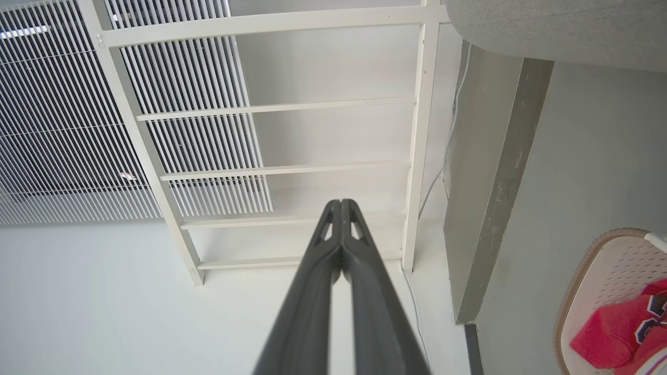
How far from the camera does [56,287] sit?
1.03 meters

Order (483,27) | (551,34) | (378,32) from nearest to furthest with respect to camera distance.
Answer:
(551,34), (483,27), (378,32)

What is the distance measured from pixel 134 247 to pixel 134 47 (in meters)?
0.82

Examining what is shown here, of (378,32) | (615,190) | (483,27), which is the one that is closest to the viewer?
(483,27)

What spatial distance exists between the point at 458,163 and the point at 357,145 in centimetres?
37.9

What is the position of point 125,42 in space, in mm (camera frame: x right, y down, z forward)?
(-534, -372, 636)

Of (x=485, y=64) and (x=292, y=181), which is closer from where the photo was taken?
(x=485, y=64)

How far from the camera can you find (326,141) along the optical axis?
1022mm

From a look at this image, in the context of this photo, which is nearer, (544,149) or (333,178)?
(544,149)

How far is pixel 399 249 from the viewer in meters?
1.01

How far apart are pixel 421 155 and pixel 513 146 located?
0.776ft

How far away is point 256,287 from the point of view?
1019mm

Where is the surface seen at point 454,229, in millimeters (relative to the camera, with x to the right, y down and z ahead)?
(450, 160, 942)

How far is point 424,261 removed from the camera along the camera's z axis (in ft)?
3.35

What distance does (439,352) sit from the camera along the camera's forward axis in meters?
0.93

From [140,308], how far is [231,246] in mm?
441

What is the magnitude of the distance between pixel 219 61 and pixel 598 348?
3.238ft

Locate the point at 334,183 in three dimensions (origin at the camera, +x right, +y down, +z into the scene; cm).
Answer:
(1.1, -1.1, 109.0)

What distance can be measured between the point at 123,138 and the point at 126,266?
546 mm

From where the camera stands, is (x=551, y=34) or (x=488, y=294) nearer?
(x=551, y=34)

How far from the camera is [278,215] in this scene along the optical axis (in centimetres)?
106.5

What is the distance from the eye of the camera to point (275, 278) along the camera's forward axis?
3.369ft

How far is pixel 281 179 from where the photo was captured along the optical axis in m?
1.08
